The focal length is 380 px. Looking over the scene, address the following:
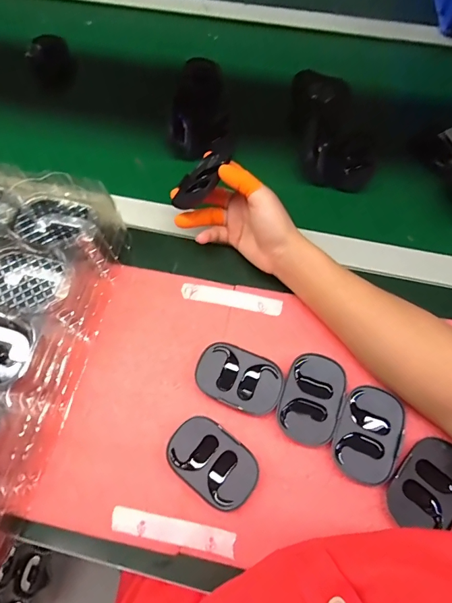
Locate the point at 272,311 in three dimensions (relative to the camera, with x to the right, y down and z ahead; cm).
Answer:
(5.3, 1.2, 43.2)

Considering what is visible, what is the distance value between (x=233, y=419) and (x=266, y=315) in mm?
119

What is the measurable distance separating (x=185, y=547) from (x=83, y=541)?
0.096m

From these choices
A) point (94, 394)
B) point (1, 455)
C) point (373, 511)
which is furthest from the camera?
point (94, 394)

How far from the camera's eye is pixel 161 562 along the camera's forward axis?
0.345 m

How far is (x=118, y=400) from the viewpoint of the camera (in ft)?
1.291

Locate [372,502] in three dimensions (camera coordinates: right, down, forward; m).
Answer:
(0.134, 0.184, 0.351)

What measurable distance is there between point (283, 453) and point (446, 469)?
0.148 meters

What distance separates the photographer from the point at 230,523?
13.74 inches

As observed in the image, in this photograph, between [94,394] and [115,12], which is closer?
[94,394]

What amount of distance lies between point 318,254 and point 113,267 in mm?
238

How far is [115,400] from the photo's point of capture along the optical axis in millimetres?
393

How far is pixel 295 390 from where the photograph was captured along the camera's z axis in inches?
15.25

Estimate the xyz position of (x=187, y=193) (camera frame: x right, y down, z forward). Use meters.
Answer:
(-0.044, -0.122, 0.431)

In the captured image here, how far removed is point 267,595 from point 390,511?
170 mm

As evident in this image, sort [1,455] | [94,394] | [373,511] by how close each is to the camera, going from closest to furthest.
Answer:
[1,455]
[373,511]
[94,394]

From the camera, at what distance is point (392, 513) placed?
0.345 metres

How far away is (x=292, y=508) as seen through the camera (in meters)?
0.355

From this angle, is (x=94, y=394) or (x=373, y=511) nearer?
(x=373, y=511)

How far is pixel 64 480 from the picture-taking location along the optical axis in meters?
0.371

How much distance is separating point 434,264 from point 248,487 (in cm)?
32.4

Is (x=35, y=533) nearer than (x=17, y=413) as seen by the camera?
No

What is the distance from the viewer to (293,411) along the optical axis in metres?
0.378
